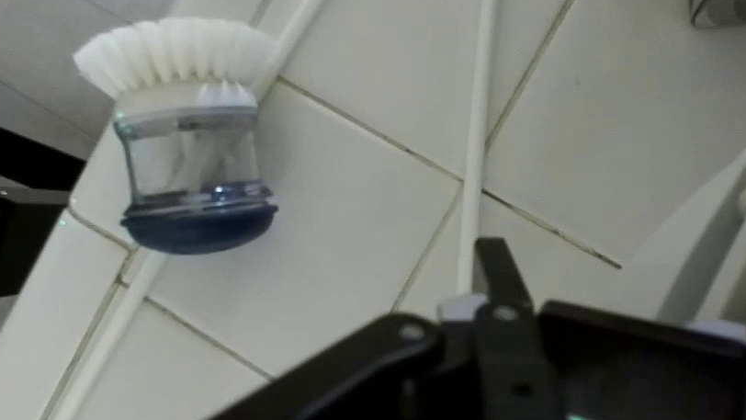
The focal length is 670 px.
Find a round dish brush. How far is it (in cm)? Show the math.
Pixel: (175, 68)
Opposite edges: (173, 18), (175, 253)
Span in the image = √((175 - 173)² + (253 - 18)²) = 235 px
Physical span ≈ 8.1 cm
Distance = focal length · physical span / span in the image = 670 · 8.1 / 235 = 23.1 cm
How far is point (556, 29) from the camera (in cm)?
26.7
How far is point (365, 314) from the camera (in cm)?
27.8
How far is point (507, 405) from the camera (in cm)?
9.4
